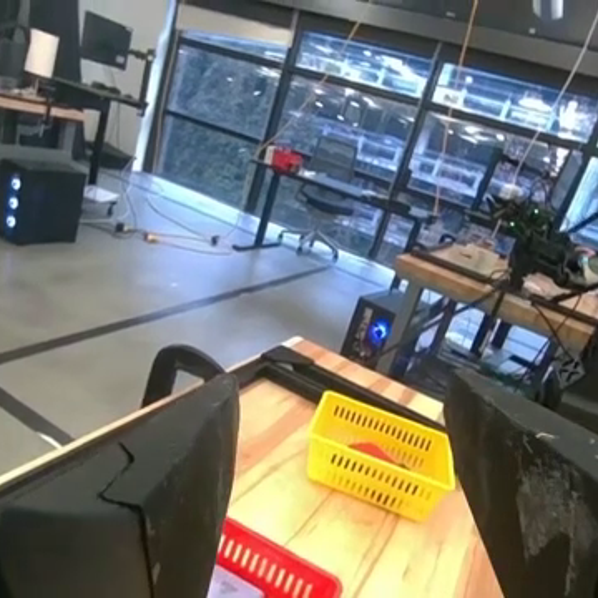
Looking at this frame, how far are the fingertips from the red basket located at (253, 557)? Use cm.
Approx. 32.2 cm.

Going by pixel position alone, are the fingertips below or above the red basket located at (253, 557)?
Above.

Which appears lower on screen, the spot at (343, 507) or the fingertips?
The spot at (343, 507).

